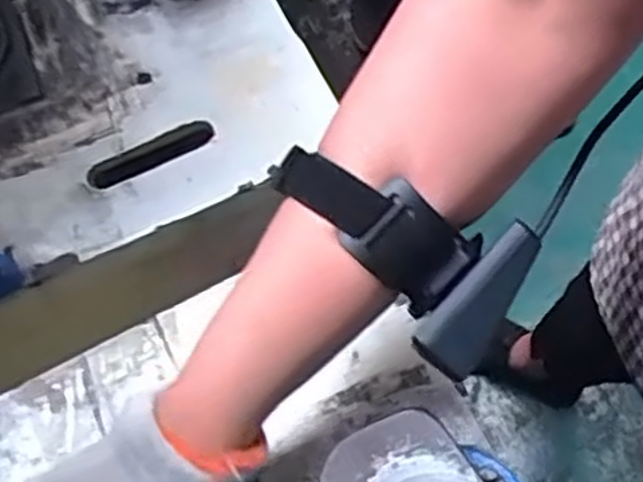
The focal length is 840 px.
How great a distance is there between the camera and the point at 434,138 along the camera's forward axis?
32.1cm

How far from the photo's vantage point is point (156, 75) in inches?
22.96

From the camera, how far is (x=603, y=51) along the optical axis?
31.5cm

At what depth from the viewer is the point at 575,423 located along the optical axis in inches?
48.95

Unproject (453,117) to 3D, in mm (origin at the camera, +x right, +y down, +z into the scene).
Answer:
(52, -48, 319)

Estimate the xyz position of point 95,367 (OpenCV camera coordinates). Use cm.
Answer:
(-12.1, 7.0, 50.0)

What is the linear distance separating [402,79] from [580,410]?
104.5cm

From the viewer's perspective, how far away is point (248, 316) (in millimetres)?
336

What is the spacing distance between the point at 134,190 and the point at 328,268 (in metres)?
0.249

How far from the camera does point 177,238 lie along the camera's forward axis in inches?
21.64

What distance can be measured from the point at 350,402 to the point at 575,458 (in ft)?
2.869

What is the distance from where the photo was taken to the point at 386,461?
1.250 feet

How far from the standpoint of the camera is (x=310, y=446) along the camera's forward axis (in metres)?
0.456

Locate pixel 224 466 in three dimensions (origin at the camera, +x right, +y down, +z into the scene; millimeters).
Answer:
(-34, 86, 337)

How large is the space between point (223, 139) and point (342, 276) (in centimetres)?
24.3

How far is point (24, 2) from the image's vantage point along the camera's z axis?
0.632 metres
